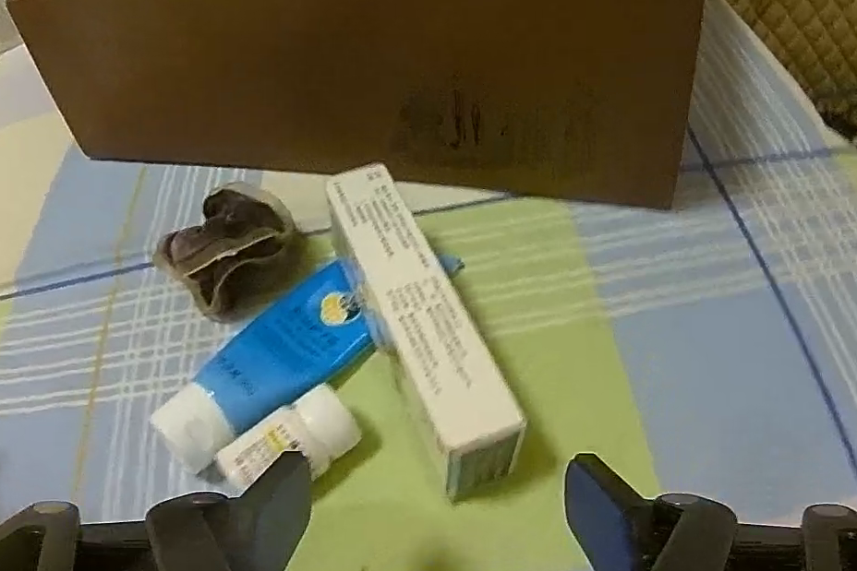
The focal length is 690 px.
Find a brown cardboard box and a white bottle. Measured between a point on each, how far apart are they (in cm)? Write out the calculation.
Brown cardboard box: pixel (518, 45), depth ~ 25.5 cm
White bottle: pixel (318, 428), depth ~ 23.3 cm
Gap across the image ~ 16.1 cm
Depth gap = 25.5 - 23.3 = 2.2 cm
Distance = sqrt(gap across the image**2 + depth gap**2) = sqrt(16.1**2 + 2.2**2) = 16.2 cm
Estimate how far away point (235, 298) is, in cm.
30.3
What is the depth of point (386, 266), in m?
0.244
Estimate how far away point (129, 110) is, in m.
0.343
